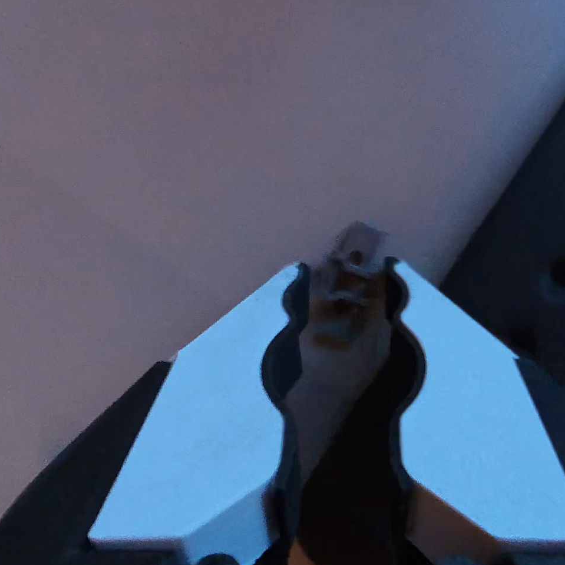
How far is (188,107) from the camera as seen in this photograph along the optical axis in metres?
0.164

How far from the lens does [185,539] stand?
0.064m

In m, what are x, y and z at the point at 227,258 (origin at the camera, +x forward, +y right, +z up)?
(0.162, -0.017, 0.007)

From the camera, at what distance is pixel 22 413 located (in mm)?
173

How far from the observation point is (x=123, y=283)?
168 millimetres

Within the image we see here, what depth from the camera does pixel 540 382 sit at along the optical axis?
82 millimetres

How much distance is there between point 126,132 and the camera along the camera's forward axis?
16.7cm

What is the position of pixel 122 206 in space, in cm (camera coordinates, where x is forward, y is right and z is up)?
(16.7, -5.1, 2.4)

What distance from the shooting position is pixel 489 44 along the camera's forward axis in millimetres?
148

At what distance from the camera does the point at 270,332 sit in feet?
0.339

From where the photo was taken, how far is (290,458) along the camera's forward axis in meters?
0.075

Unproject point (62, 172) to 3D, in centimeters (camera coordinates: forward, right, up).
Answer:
(17.0, -7.0, 3.5)
